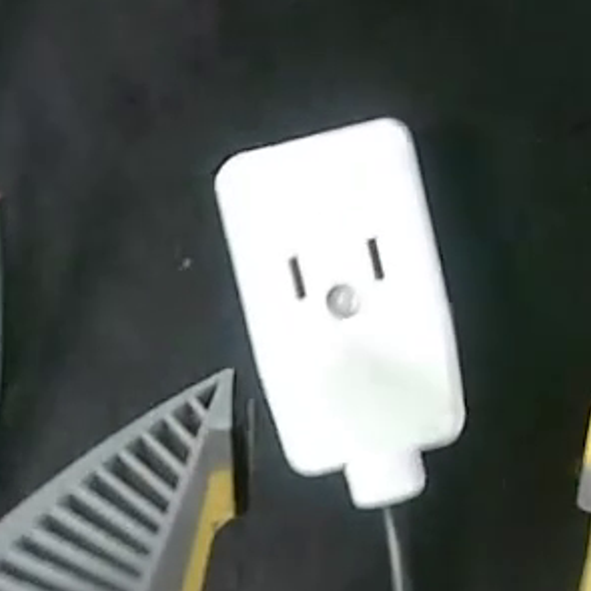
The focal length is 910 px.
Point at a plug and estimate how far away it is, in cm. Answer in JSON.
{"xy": [325, 219], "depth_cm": 13.5}
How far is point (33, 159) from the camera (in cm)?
15.5
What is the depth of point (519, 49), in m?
0.147
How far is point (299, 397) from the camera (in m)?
0.137
